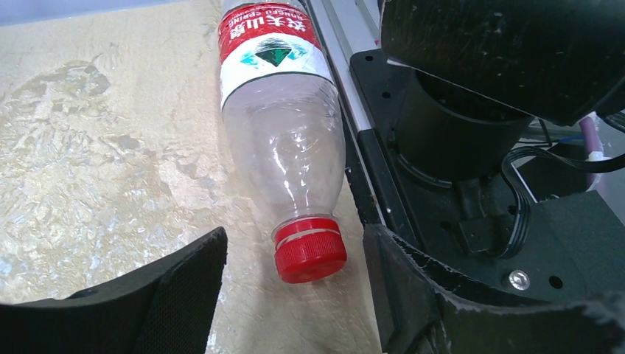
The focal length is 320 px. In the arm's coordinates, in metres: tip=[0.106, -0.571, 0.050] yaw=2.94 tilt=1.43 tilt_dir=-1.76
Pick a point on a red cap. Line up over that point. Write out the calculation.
Red cap: pixel (311, 256)
Where the gripper would land: (300, 231)
Gap right in the picture ≈ 0.006 m
Gap up in the picture ≈ -0.016 m
Picture right, in the arm's axes = (cos(yaw), sin(yaw)) = (cos(2.94), sin(2.94)) = (-0.980, 0.200)
Picture up, in the arm's axes = (-sin(yaw), cos(yaw)) = (-0.200, -0.980)
Move = gap right × picture right + gap up × picture up = 0.006 × (-0.980, 0.200) + (-0.016) × (-0.200, -0.980) = (-0.003, 0.017) m
Target = tip + move = (0.106, -0.571) + (-0.003, 0.017) = (0.103, -0.554) m
Length of the move = √((-0.003)² + 0.017²) = 0.017 m
Lined up to begin with (within 0.02 m)? 0.017 < 0.02, so yes
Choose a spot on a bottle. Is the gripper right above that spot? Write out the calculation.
Bottle: pixel (281, 110)
Where the gripper would land: (300, 231)
Gap right in the picture ≈ -0.010 m
Gap up in the picture ≈ 0.060 m
Picture right, in the arm's axes = (cos(yaw), sin(yaw)) = (cos(2.94), sin(2.94)) = (-0.980, 0.200)
Picture up, in the arm's axes = (-sin(yaw), cos(yaw)) = (-0.200, -0.980)
Move = gap right × picture right + gap up × picture up = -0.010 × (-0.980, 0.200) + 0.060 × (-0.200, -0.980) = (-0.002, -0.061) m
Target = tip + move = (0.106, -0.571) + (-0.002, -0.061) = (0.104, -0.632) m
Length of the move = √((-0.002)² + (-0.061)²) = 0.061 m
Lined up (within 0.02 m)? 0.061 ≥ 0.02, so no
